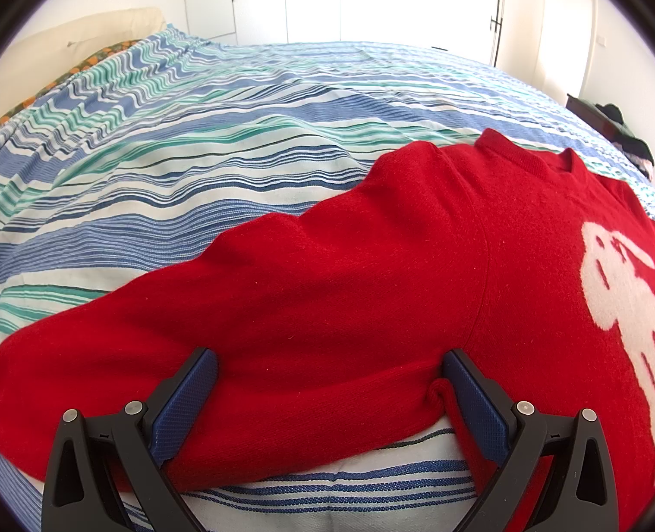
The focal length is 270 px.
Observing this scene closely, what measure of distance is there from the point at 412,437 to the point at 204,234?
0.14 meters

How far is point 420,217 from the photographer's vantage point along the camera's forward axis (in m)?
0.13

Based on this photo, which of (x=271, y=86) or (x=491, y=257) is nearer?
(x=491, y=257)

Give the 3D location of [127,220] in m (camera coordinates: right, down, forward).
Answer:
(-0.141, -0.033, 0.148)

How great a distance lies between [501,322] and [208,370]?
0.412 ft

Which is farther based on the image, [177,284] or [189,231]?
[189,231]

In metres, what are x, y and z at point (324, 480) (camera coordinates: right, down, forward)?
(-0.001, 0.074, 0.070)

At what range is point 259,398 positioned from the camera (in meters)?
0.09

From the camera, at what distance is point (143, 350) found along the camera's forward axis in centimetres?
9.2

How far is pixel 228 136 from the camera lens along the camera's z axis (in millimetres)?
211

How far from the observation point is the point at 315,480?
0.07 metres

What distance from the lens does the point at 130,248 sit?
0.432 feet

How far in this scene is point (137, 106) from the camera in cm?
36.9

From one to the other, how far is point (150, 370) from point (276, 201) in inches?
4.53

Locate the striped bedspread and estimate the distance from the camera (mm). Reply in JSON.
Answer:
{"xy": [229, 132], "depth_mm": 216}

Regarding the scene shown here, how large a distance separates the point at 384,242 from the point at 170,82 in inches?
29.12

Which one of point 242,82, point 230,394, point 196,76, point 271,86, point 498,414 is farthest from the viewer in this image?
point 196,76

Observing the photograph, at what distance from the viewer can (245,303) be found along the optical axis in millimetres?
104
